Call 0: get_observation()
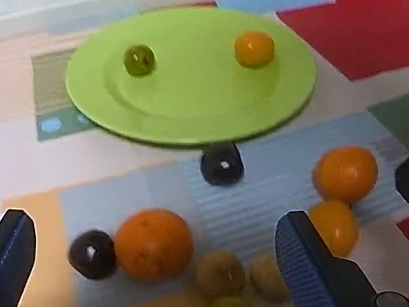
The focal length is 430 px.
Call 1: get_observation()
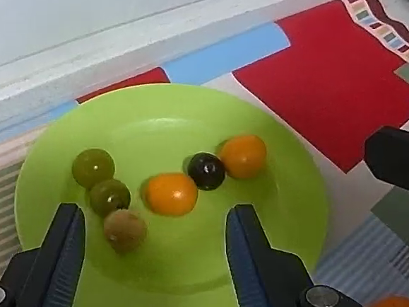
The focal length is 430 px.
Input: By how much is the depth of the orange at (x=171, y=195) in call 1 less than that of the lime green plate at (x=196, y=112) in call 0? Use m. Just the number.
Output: 0.062
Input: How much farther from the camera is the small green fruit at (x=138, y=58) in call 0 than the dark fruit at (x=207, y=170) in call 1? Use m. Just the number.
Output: 0.077
